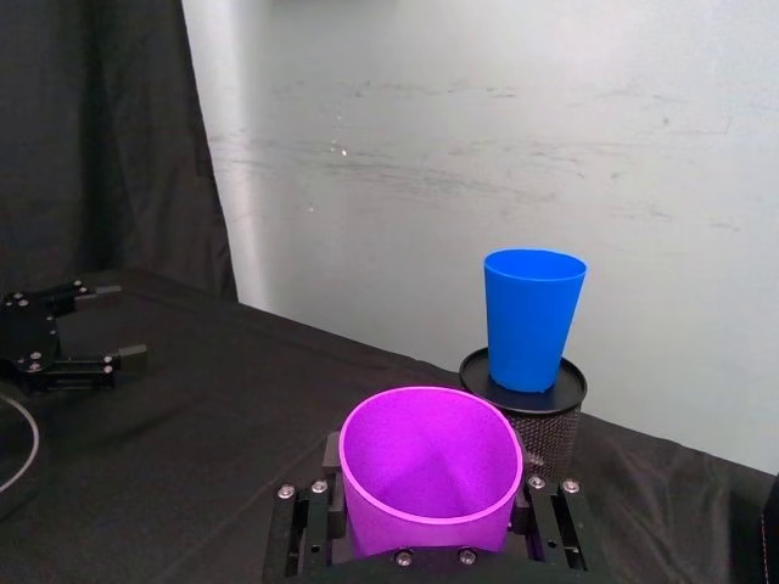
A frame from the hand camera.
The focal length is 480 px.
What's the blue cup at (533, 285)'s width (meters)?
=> 0.051
